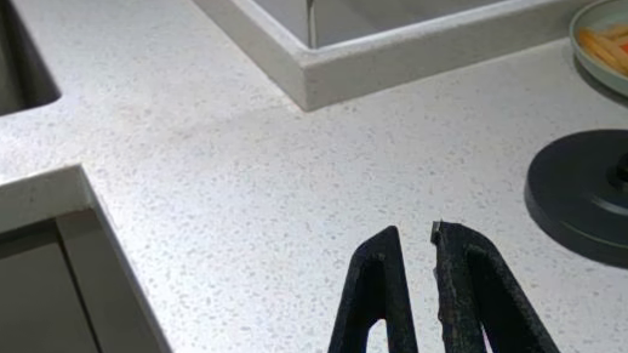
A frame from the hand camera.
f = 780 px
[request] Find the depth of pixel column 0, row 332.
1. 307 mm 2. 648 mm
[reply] 2
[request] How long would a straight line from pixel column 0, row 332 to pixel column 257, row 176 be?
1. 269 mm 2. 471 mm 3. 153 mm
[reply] 1
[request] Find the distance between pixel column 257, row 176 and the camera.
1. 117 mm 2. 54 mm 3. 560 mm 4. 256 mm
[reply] 3
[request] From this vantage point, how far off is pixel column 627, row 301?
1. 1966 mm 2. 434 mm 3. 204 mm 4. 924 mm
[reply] 2
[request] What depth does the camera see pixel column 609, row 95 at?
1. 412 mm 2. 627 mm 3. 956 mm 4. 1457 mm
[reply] 2
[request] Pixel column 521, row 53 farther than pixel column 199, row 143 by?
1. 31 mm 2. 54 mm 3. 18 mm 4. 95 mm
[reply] 4
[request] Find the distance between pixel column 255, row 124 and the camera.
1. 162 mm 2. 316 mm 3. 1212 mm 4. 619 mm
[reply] 4
